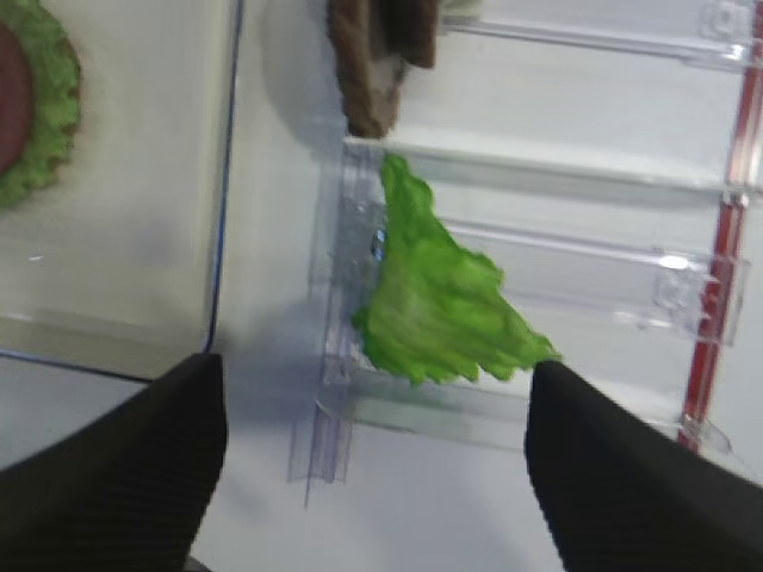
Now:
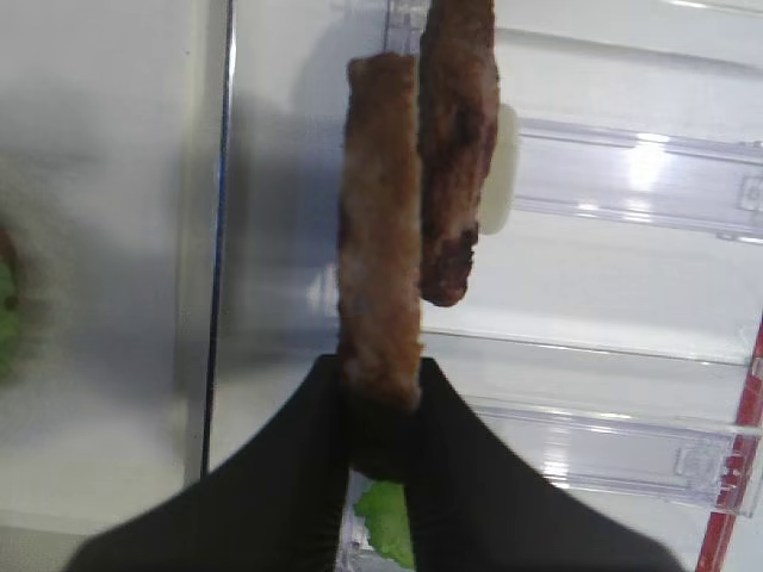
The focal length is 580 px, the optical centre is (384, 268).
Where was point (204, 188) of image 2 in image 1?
[231, 21]
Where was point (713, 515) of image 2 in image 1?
[696, 346]
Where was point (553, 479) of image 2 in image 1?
[534, 303]
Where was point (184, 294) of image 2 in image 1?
[210, 114]
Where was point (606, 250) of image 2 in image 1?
[580, 79]
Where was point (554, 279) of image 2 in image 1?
[533, 106]
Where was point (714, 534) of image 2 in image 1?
[699, 370]
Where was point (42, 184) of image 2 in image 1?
[104, 17]
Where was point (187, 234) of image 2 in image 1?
[215, 60]
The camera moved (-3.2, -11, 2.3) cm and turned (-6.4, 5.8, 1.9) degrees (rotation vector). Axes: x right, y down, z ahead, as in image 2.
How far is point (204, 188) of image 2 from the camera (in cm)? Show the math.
Same point in image 1: (231, 21)
Lens distortion: small
Corrected for the turn = (231, 21) rotated by (6.4, -5.8, -1.9) degrees = (145, -63)
Parallax in y = -63 - 188 = -251 px
Pixels from centre = -63 - 268 = -331 px
Depth = (focal length * move down - pixels from centre * move ahead) / parallax = (580 * (-11) - (-331) * 2.3) / (-251) = (-6380 - (-761.3)) / (-251) = -5618.7 / (-251) = 22.4 cm
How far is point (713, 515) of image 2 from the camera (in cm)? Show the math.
Same point in image 1: (696, 346)
Lens distortion: small
Corrected for the turn = (696, 346) rotated by (6.4, -5.8, -1.9) degrees = (623, 270)
Parallax in y = 270 - 515 = -245 px
Pixels from centre = 270 - 268 = 2 px
Depth = (focal length * move down - pixels from centre * move ahead) / parallax = (580 * (-11) - 2 * 2.3) / (-245) = (-6380 - 4.6) / (-245) = -6384.6 / (-245) = 26.1 cm
